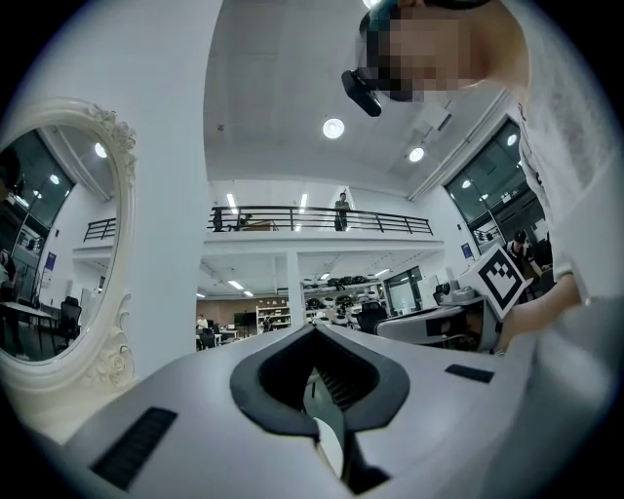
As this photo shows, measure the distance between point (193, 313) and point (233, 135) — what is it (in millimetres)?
4332

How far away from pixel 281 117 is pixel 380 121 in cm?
258.0

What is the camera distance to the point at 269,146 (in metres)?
3.411

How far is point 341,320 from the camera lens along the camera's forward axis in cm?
252.4

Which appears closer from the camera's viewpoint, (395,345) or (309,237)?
(395,345)

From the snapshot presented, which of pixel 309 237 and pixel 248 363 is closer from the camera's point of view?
pixel 248 363

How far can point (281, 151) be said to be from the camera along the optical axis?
11.661 ft

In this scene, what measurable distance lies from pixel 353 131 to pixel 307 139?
1258 mm

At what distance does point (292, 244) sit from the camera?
2.942 meters

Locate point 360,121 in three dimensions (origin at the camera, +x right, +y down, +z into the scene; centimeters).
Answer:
(124.8, -338.2, 296.6)

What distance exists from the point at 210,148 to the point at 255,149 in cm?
133.0

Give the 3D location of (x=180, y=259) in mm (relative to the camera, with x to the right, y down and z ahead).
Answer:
(-714, 46, 642)

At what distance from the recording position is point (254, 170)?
3787 millimetres

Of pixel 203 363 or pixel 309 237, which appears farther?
pixel 309 237

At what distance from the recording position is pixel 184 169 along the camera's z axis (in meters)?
0.590

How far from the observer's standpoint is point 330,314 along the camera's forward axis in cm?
266.5

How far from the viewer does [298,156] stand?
3.703m

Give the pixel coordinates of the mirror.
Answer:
(59, 244)
